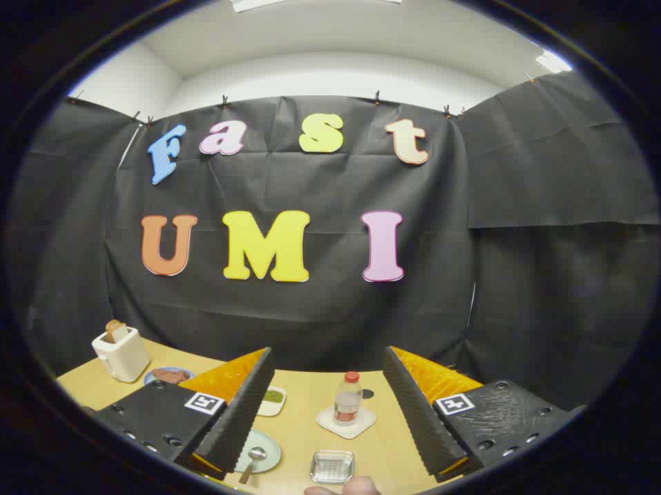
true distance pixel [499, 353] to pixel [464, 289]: 35.2 cm
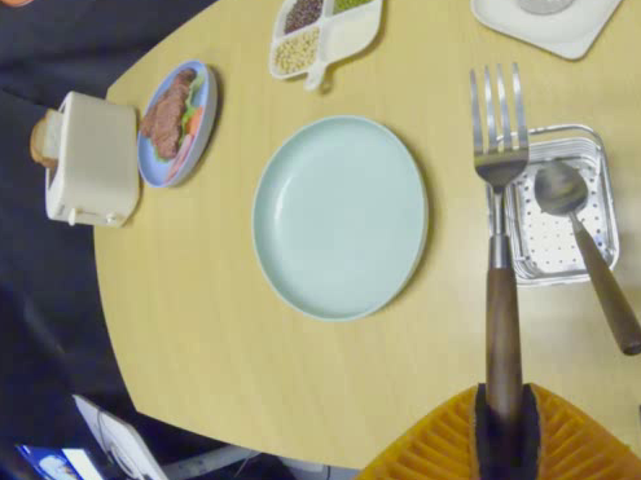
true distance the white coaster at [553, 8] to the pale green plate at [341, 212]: 30.0 cm
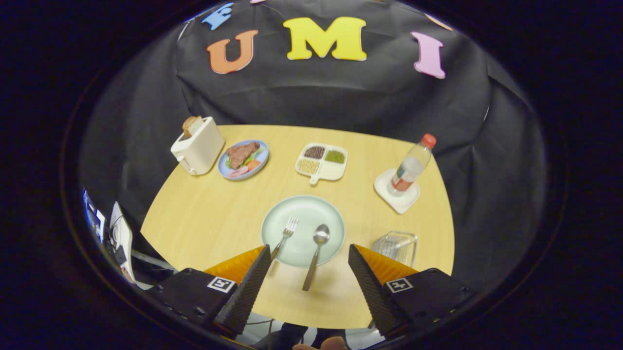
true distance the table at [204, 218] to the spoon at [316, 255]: 35.3 cm
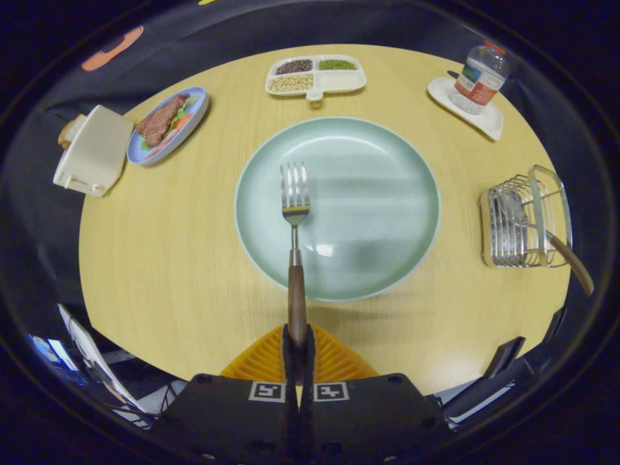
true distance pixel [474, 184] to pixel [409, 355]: 24.0 cm
